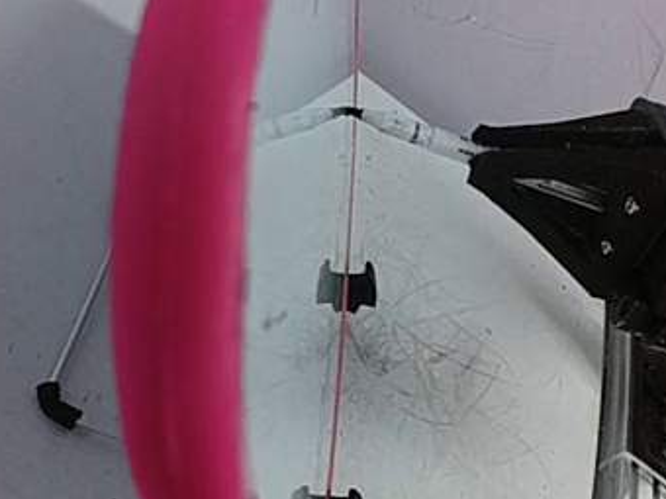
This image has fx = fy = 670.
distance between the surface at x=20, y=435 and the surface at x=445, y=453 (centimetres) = 25.8
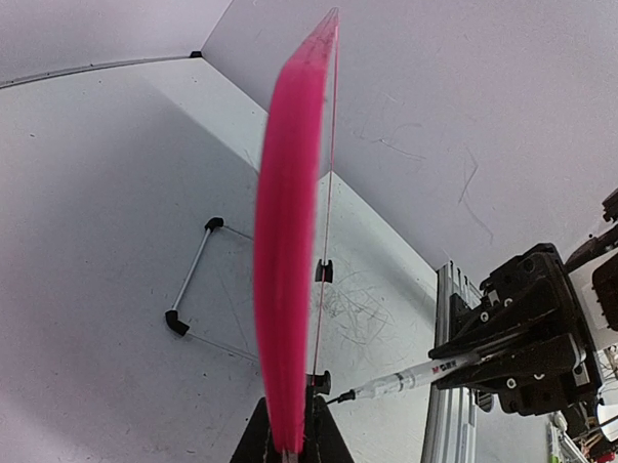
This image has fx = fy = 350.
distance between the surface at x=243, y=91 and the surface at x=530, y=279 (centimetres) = 70.0
